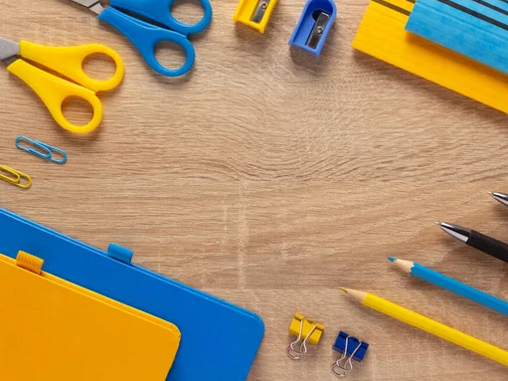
Measure how far the scissors handle at x=75, y=63 and the black pen grip at x=500, y=250 are from each other. (Unit: cm)
Answer: 24 centimetres
What's the depth to the black pen grip at x=500, y=250 in cm?
Answer: 54 centimetres
At what distance from the camera does the surface at x=309, y=180 appear in cm?
Answer: 55 centimetres
